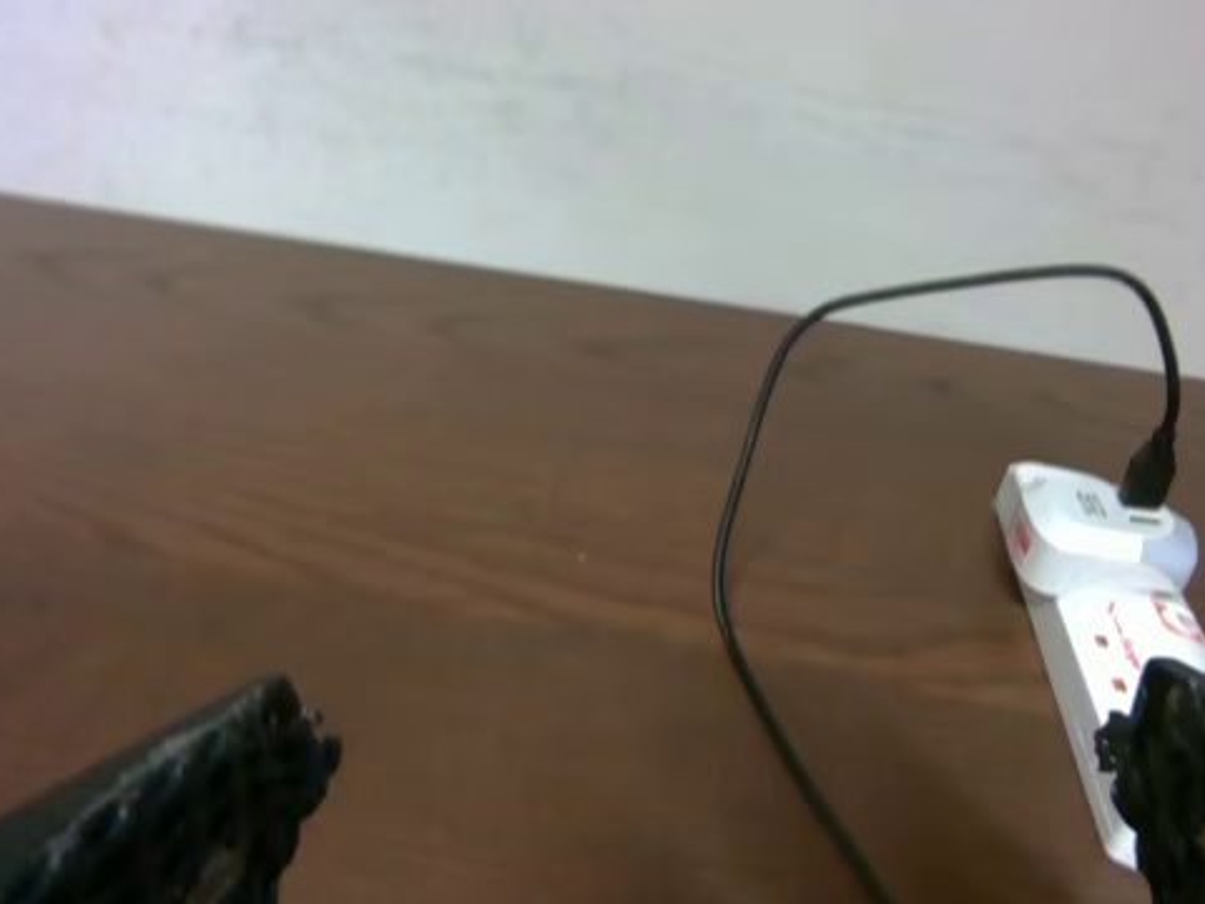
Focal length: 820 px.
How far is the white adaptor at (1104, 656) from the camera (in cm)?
33.6
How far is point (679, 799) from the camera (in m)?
0.27
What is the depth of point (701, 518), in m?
0.39
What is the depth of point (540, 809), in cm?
25.9
